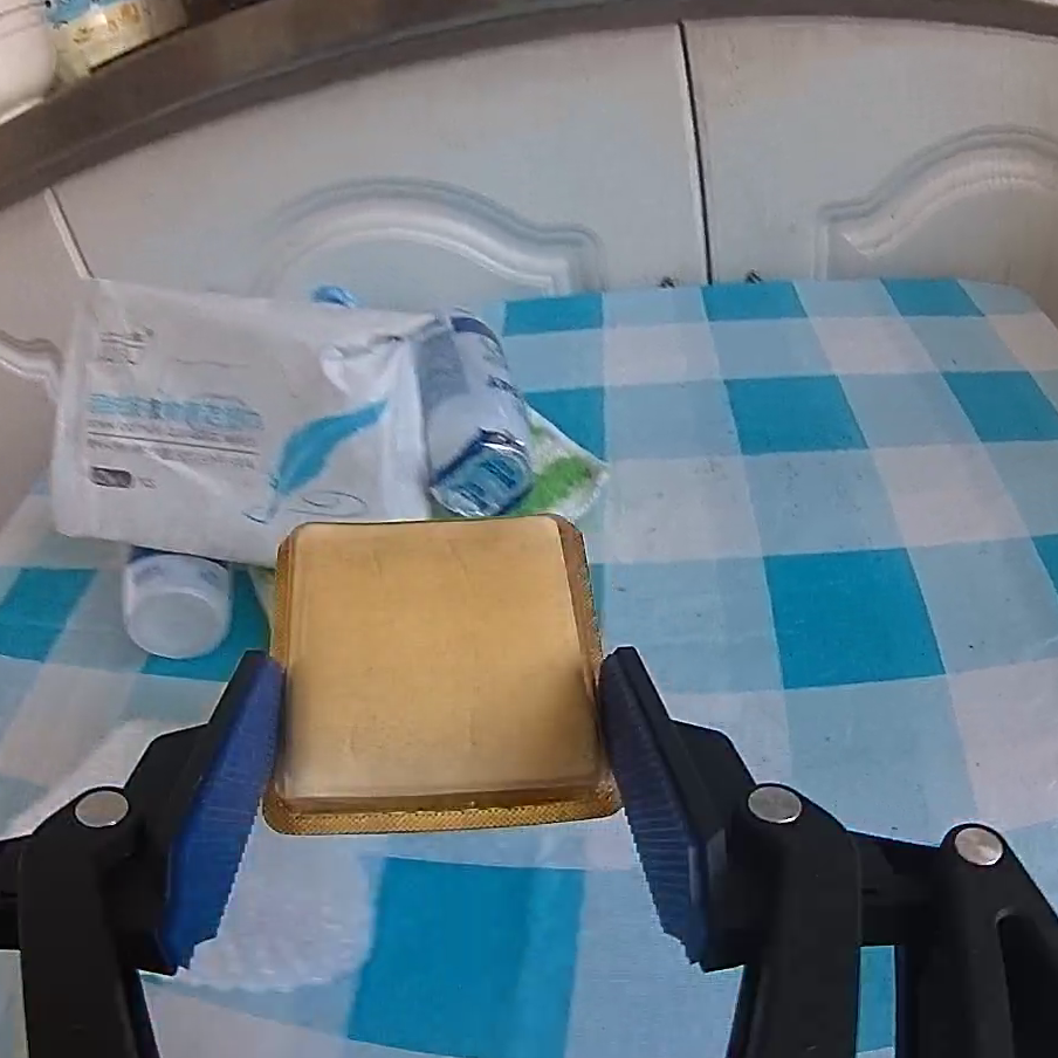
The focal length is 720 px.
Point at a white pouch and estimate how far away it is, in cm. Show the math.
Pixel: (222, 438)
Edge pixels: (232, 560), (260, 299)
Size in pixels = sqrt((260 - 232)**2 + (560 - 299)**2) = 262 px
True size ~ 8.8 cm
Distance = focal length * true size / size in pixels = 720 * 8.8 / 262 = 24.2 cm
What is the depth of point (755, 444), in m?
0.28
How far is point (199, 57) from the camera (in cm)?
32.7
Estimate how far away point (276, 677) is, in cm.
11.2
